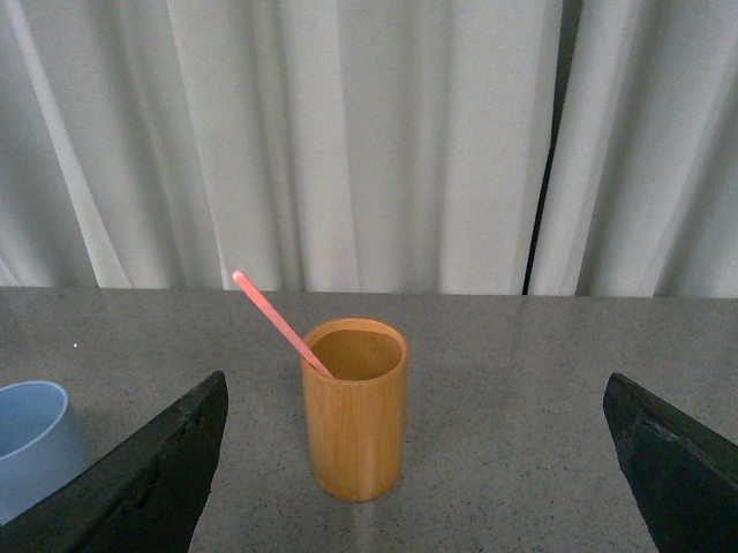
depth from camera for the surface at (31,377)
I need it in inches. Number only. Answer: 20.3
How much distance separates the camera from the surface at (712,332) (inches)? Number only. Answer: 22.3
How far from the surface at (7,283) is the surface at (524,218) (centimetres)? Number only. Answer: 76.1
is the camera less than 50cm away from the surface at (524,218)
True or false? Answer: False.
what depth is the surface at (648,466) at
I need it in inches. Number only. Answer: 3.4
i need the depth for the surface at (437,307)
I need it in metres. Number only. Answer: 0.621
